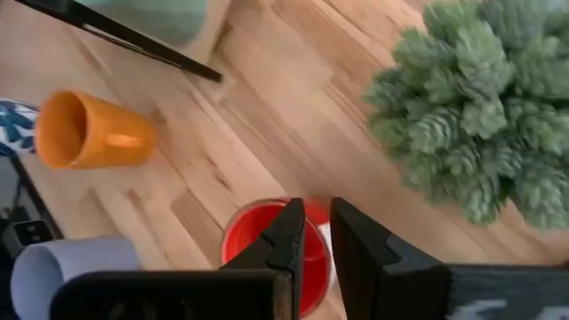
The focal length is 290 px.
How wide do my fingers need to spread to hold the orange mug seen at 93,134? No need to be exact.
8cm
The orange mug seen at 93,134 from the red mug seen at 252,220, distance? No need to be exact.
20cm
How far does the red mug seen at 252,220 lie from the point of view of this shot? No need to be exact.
22cm
